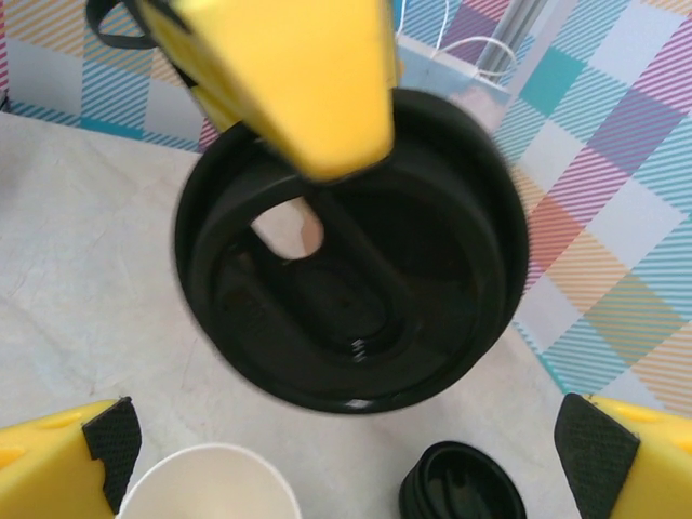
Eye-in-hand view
[request] To aim at the cup at column 214, row 480, where should the TCP go, across and up or down? A rough figure will do.
[reply] left: 7 cm / down: 14 cm
[request] How much reach is still needed along the approach axis to get level with the cup at column 214, row 480? A rough figure will do.
[reply] 9 cm
